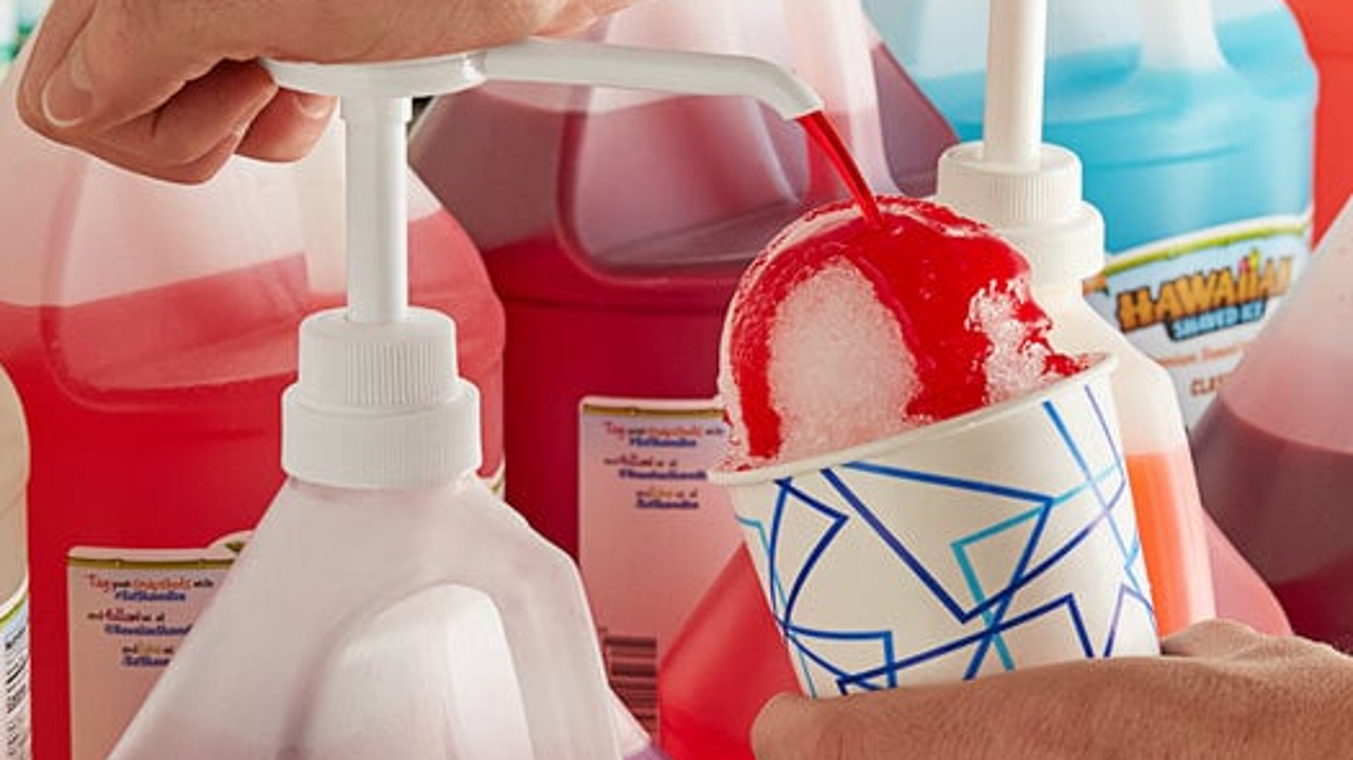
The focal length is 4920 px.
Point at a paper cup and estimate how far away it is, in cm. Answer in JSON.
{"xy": [952, 550], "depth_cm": 101.4}
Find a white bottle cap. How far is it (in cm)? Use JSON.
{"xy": [380, 403], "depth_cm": 107.3}
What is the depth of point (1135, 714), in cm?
104.6
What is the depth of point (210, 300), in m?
1.236
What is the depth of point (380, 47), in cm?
106.0
